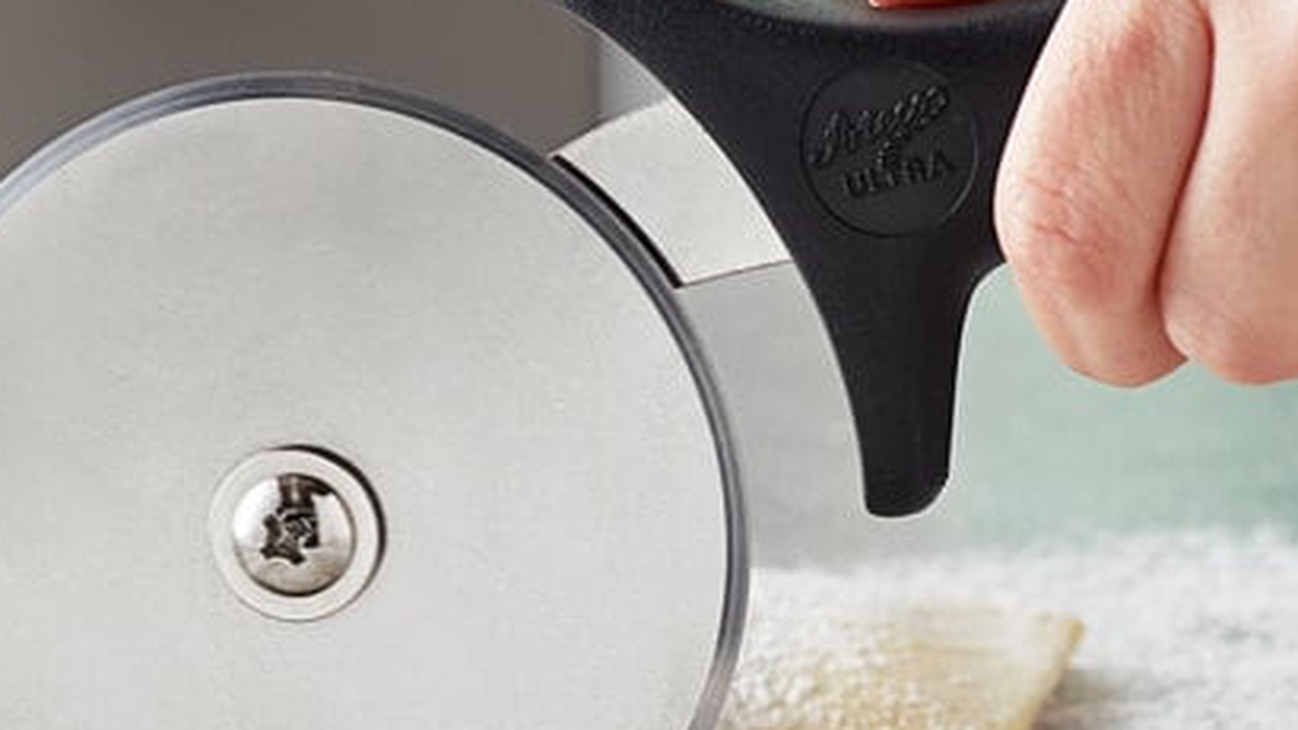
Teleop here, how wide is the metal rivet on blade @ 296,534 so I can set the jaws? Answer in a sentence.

I'd say 2.0 cm.

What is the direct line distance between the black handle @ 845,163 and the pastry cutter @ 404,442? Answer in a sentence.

It's about 6.0 cm.

